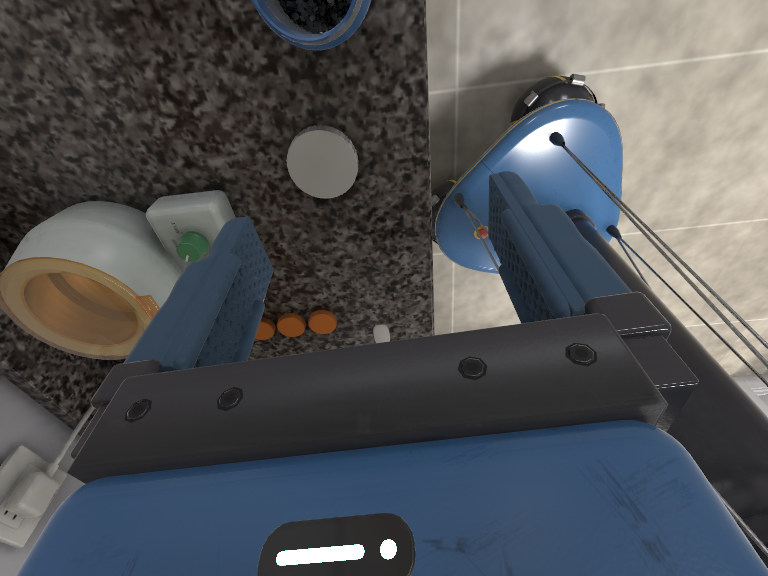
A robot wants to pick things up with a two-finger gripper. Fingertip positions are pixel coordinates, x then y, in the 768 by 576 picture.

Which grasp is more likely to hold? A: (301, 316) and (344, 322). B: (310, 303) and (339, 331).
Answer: B

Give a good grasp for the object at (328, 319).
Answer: [[309, 303], [334, 334]]

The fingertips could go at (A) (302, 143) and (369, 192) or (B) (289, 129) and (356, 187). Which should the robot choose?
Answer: B

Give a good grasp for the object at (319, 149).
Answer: [[279, 146], [365, 175]]

